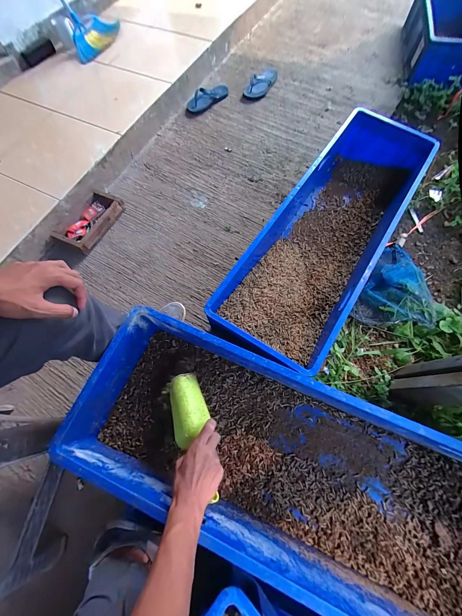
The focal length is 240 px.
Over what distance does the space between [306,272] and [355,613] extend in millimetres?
789

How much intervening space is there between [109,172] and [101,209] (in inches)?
7.59

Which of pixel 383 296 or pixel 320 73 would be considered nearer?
pixel 383 296

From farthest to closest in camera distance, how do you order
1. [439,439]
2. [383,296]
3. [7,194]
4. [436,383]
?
[7,194]
[383,296]
[436,383]
[439,439]

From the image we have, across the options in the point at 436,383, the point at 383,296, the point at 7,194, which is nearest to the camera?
the point at 436,383

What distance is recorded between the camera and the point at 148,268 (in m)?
0.947

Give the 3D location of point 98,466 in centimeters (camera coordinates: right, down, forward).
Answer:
(-25.4, 30.4, 46.2)

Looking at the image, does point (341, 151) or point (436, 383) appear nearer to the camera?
point (436, 383)

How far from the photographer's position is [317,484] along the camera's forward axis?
570mm

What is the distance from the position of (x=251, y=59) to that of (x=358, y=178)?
127.5 cm

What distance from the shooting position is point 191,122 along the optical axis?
130.4 cm

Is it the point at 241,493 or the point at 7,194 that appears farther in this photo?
the point at 7,194

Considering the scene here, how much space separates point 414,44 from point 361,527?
2.191 m

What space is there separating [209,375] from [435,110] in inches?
70.98

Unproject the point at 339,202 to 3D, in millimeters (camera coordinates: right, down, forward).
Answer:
(457, -443, 1017)

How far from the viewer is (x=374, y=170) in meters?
1.072

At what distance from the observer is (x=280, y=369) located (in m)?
0.488

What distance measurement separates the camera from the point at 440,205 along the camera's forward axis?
1032 millimetres

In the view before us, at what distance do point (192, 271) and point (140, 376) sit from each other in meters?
0.460

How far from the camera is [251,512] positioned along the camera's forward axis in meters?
0.550

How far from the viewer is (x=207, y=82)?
1.555 metres

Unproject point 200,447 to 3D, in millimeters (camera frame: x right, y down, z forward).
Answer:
(-55, 249, 432)

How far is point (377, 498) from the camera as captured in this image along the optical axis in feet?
1.823
